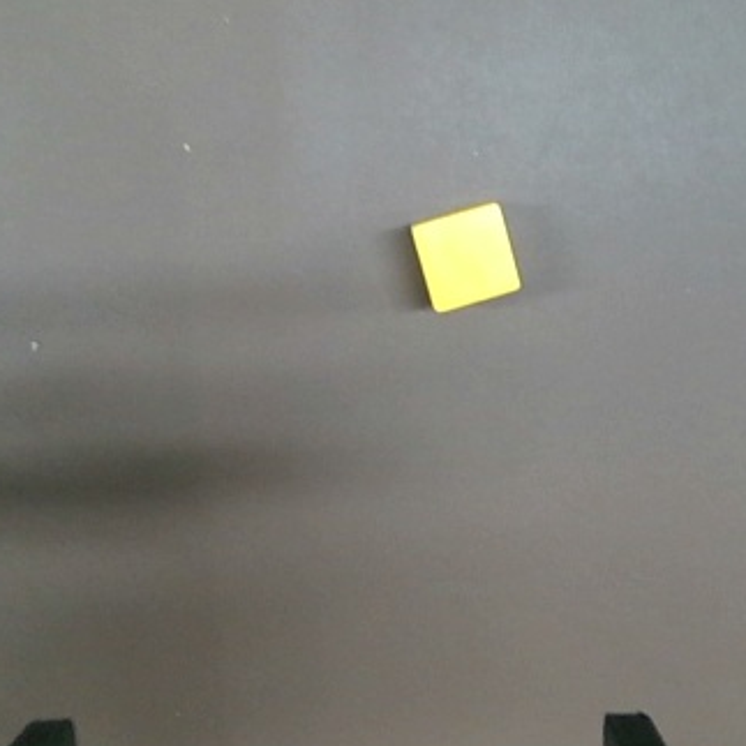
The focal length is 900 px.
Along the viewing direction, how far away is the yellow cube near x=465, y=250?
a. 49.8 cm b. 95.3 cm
a.
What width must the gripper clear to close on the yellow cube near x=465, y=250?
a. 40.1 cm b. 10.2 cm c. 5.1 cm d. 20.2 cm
c.
